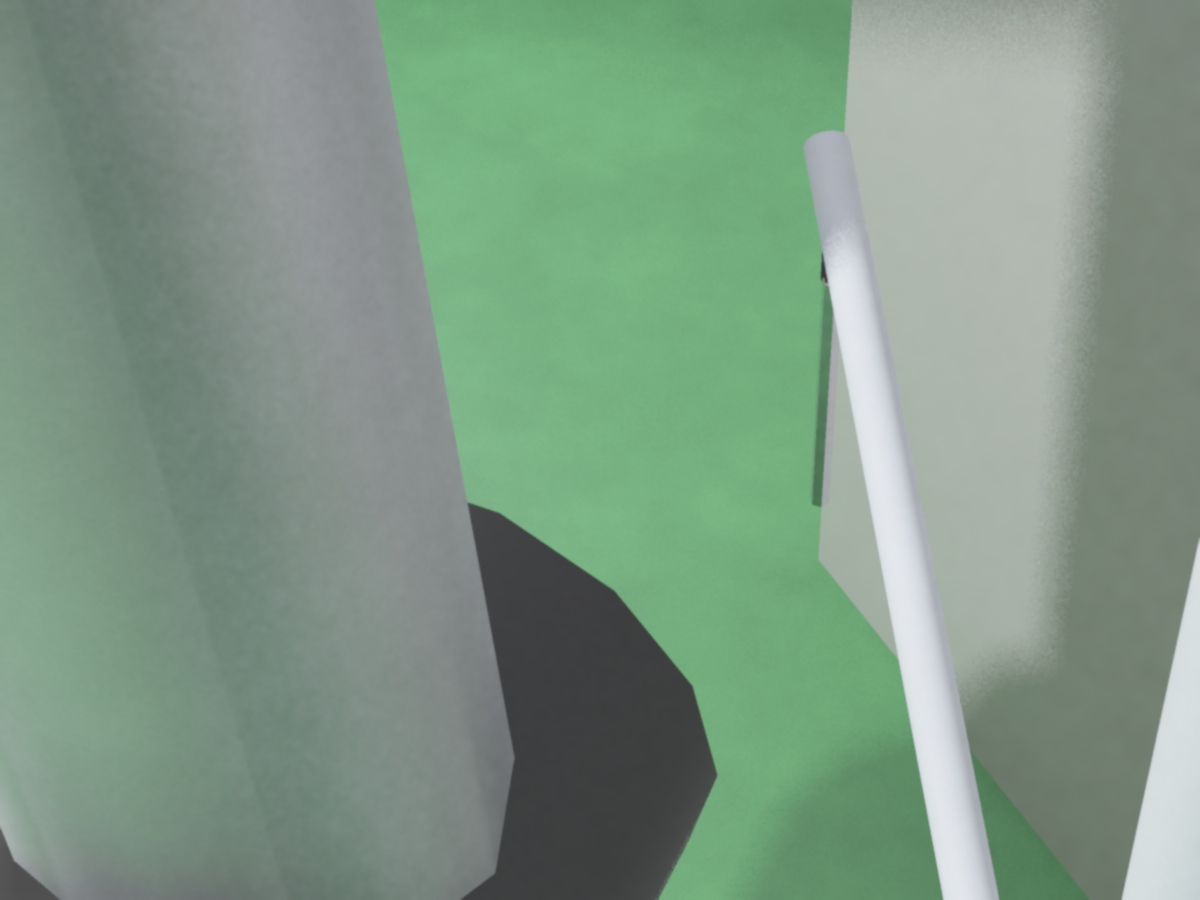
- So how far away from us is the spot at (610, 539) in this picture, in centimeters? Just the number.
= 76.2
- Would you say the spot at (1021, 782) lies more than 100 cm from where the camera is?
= no
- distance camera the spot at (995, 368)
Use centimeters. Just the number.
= 61.7
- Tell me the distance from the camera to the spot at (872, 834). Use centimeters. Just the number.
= 68.9
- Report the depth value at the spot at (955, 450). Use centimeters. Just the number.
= 65.1
